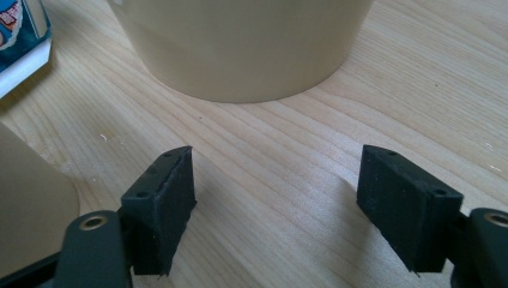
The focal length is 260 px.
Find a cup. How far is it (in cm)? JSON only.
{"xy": [235, 51], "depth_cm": 10.2}
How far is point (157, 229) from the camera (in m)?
0.059
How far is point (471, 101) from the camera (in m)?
0.130
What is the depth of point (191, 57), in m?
0.108
